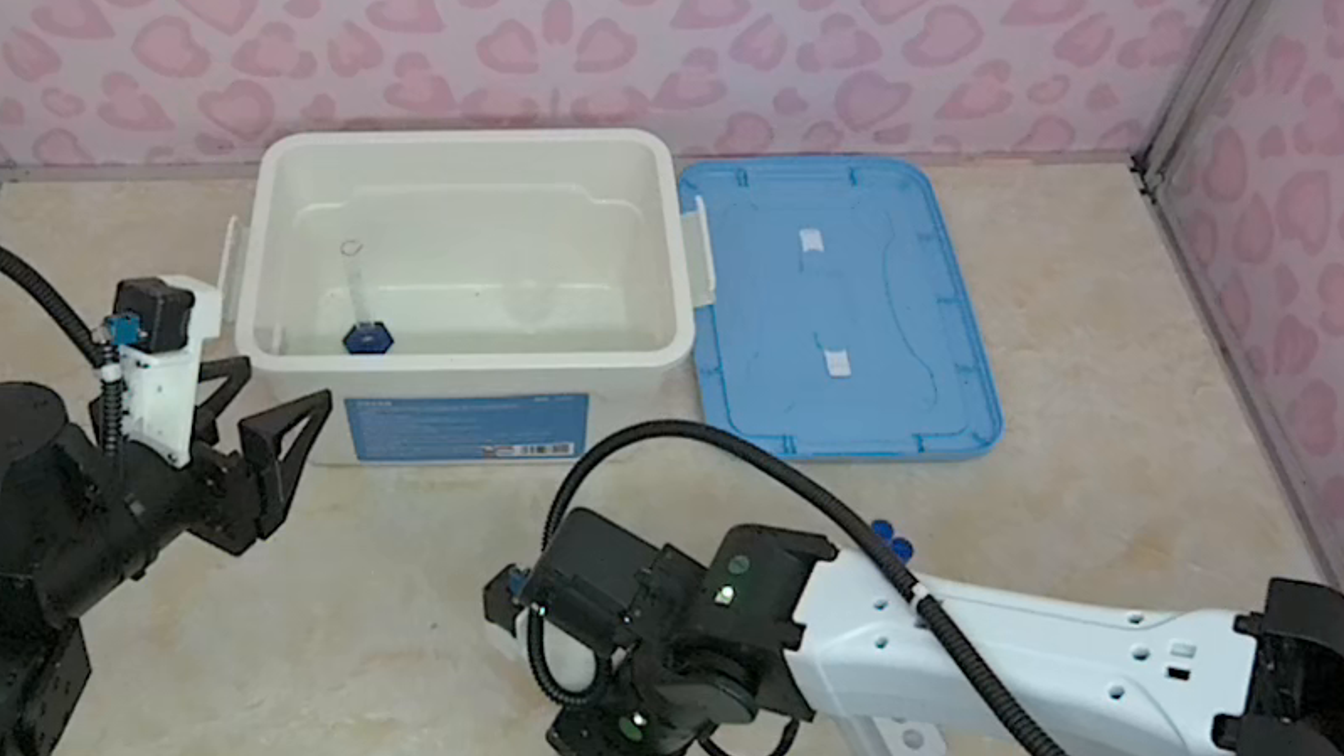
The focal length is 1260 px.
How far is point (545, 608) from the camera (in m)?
0.658
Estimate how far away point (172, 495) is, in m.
0.637
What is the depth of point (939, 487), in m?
1.005
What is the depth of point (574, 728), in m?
0.711
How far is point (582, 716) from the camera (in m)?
0.716
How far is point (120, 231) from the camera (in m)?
1.189
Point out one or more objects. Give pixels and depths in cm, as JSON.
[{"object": "blue base graduated cylinder", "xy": [365, 337], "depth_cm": 108.9}, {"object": "blue plastic bin lid", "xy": [840, 322], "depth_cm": 110.6}, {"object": "white plastic storage bin", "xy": [475, 297], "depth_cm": 112.5}, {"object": "white test tube rack", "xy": [905, 755], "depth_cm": 82.6}]
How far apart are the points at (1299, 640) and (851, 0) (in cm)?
77.0
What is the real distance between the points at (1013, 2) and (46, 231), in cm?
91.5
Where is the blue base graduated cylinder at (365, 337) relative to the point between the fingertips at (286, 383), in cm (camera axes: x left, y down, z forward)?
-1.0, -0.9, 35.7
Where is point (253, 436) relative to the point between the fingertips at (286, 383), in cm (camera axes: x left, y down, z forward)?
0.3, 2.0, -8.6
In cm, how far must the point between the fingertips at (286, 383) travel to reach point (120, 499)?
13.9
